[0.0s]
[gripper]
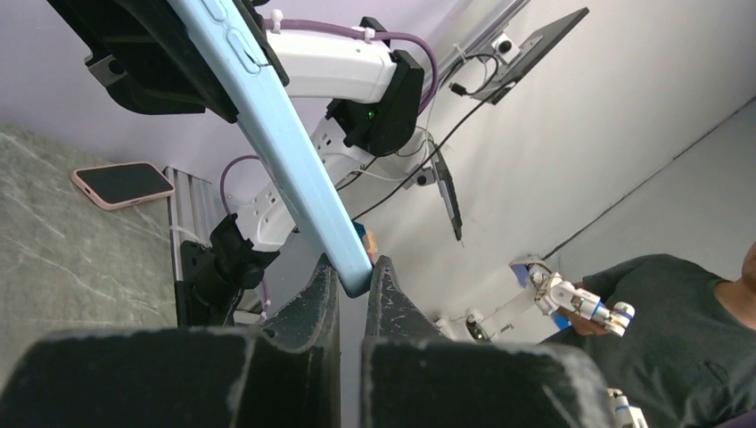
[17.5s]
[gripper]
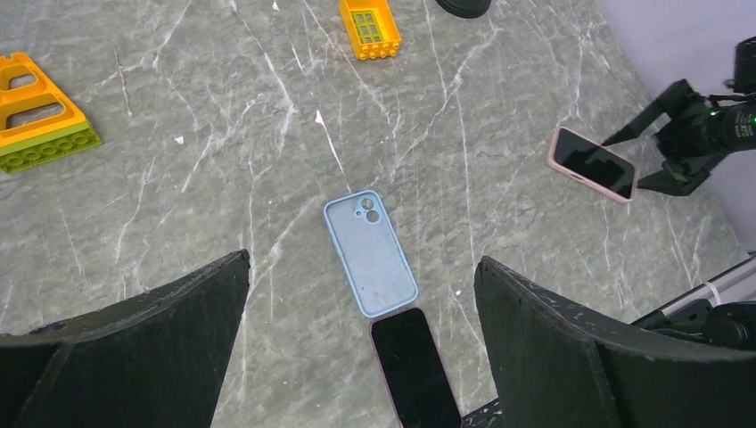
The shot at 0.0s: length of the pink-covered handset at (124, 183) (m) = 0.144
